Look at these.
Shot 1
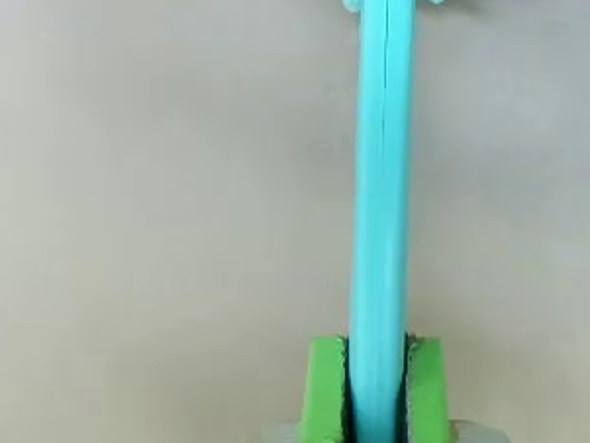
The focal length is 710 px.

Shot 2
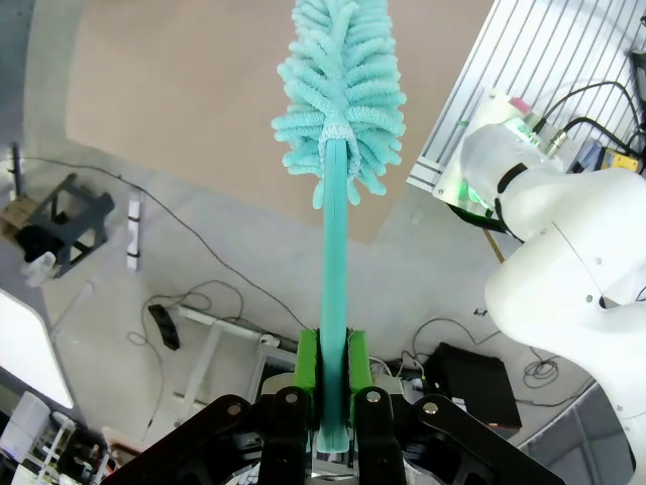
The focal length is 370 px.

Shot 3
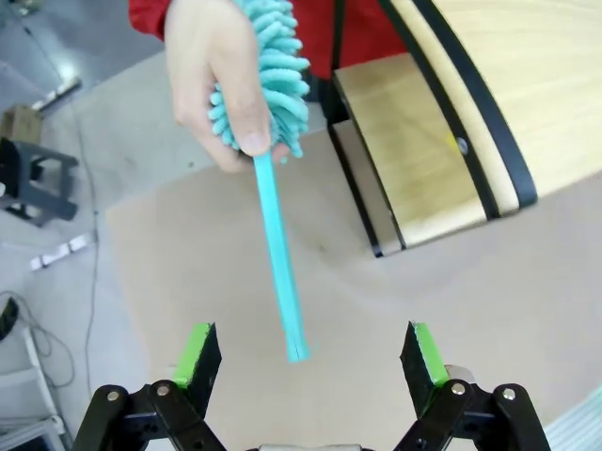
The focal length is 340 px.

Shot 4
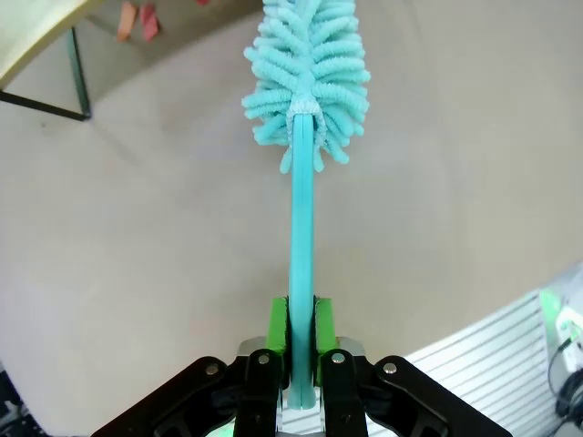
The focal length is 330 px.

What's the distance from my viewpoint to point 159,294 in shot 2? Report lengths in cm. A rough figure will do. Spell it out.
one hundred ninety-one centimetres

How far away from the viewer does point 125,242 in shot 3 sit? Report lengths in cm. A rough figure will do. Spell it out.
forty-nine centimetres

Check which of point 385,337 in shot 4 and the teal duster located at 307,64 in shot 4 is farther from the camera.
point 385,337 in shot 4

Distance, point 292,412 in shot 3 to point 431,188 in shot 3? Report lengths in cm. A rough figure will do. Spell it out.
thirty-six centimetres

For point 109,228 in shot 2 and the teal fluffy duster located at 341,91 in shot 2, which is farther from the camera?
point 109,228 in shot 2

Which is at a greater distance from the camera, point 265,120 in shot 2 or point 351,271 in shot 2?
point 351,271 in shot 2

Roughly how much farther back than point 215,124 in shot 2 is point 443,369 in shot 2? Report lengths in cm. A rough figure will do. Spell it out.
one hundred twenty-six centimetres

